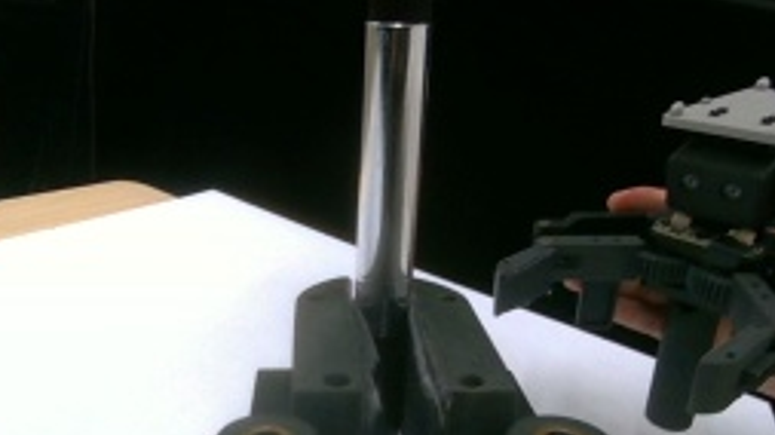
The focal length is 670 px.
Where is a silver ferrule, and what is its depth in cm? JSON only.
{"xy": [396, 41], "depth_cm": 8.3}
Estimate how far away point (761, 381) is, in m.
0.240
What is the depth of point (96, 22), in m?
1.359
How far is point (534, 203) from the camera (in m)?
1.054
